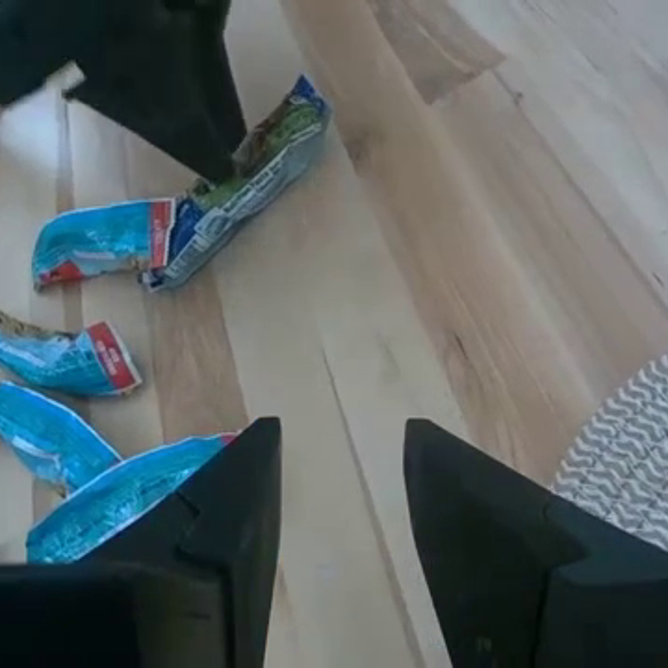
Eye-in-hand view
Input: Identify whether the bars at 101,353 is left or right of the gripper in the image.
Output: Left
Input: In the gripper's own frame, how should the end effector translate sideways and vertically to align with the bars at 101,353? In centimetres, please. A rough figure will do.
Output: Left by 10 cm / down by 5 cm
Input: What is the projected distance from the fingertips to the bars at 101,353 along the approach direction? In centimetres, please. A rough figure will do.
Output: 18 cm
